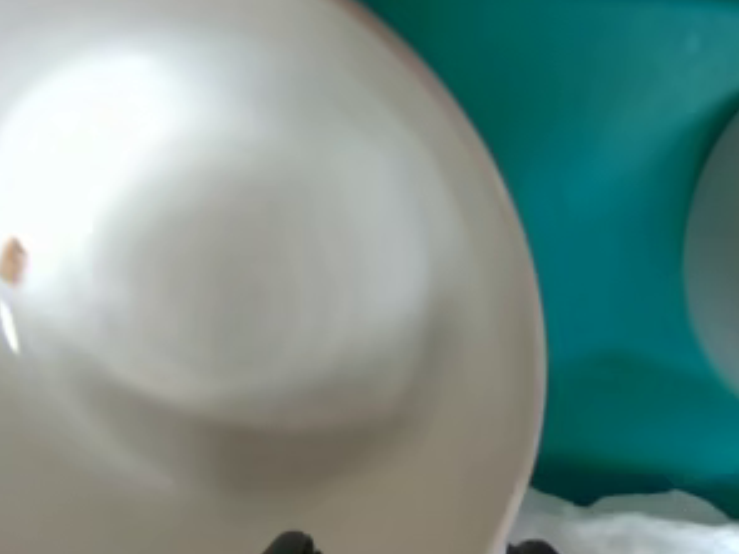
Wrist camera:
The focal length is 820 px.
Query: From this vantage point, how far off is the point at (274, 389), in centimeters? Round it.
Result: Its depth is about 16 centimeters.
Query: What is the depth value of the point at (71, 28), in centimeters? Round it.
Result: That's 14 centimeters.
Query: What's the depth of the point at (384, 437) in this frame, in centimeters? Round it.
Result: I'd say 15 centimeters.
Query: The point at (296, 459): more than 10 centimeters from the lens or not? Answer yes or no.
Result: yes
